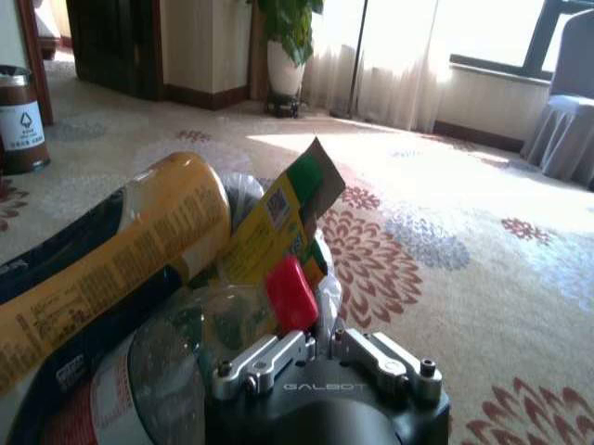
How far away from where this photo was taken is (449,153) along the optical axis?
2335 mm

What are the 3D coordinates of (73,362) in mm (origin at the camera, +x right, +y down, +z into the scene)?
(-123, 55, 163)

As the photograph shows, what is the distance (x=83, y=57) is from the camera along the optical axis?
246.0 centimetres

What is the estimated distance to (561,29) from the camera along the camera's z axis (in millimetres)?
2416

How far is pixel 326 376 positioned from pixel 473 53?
3350 millimetres

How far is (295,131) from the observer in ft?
7.25

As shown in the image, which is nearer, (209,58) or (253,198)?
(253,198)

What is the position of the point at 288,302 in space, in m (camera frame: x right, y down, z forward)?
(-0.006, 0.031, 0.167)

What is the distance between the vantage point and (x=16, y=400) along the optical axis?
0.497 feet

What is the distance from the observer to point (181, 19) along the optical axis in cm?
221.1

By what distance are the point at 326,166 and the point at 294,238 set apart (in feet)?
0.14

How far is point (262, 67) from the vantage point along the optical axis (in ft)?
9.13

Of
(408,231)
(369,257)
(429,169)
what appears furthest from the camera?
(429,169)

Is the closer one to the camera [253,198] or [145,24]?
[253,198]

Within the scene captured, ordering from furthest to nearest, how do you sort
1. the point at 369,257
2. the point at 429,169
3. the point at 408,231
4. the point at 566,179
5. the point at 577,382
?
the point at 566,179 > the point at 429,169 > the point at 408,231 > the point at 369,257 > the point at 577,382

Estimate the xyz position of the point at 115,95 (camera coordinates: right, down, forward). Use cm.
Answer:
(-142.0, -76.7, 231.5)

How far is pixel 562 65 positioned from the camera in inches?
96.36

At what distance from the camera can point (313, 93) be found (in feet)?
9.96

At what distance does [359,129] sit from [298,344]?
8.297 ft

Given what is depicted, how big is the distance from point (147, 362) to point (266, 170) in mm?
1409

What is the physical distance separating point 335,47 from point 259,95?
0.80 meters

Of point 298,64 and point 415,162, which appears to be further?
point 298,64

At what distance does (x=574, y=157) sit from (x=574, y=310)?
5.728ft
